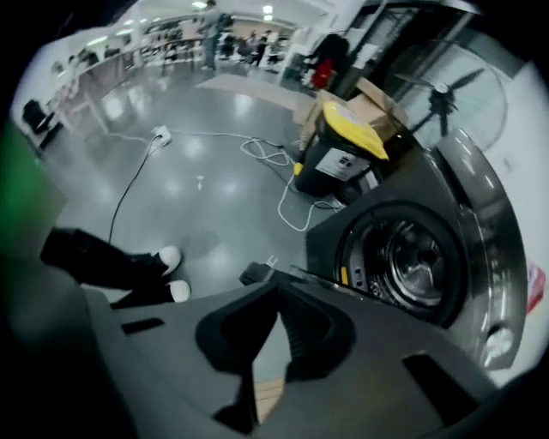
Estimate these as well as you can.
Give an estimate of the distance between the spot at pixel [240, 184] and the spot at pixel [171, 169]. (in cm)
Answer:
49.6
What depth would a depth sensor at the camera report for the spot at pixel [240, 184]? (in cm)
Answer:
82.0
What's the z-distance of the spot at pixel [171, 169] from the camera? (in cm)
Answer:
69.5
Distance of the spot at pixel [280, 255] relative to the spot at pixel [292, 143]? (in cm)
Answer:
102.2
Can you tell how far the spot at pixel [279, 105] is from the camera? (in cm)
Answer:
146.6
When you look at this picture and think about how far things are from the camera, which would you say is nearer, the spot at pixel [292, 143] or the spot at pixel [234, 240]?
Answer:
spot at pixel [234, 240]
